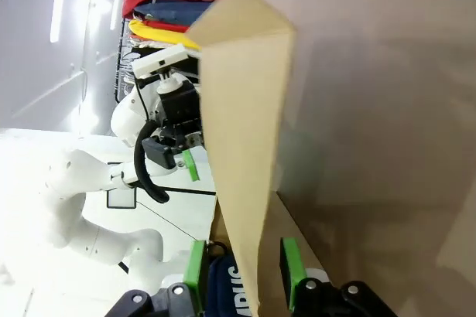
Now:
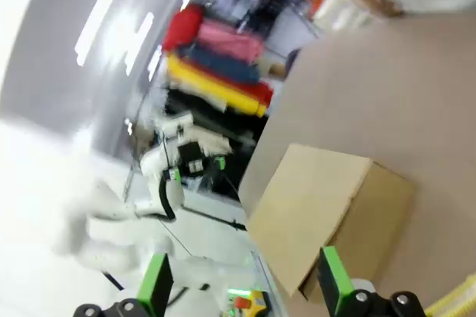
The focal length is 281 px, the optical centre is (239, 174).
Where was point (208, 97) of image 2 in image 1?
hidden
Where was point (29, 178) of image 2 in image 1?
[28, 183]
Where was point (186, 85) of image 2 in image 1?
[155, 43]
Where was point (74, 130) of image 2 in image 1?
[69, 106]
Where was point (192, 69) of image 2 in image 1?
[157, 24]
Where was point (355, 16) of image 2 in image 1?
out of view
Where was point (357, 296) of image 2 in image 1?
on the gripper
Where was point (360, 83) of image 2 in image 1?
[312, 71]
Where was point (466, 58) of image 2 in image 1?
out of view
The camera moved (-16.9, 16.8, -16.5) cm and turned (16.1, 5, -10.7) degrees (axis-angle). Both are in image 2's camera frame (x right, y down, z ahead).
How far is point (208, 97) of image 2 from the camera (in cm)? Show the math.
In image 1: hidden, so can't triangulate
Depth ≈ 184.5 cm
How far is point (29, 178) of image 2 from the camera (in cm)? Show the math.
In image 1: (28, 183)
Lens distortion: too large to triangulate
Depth ≈ 158.6 cm
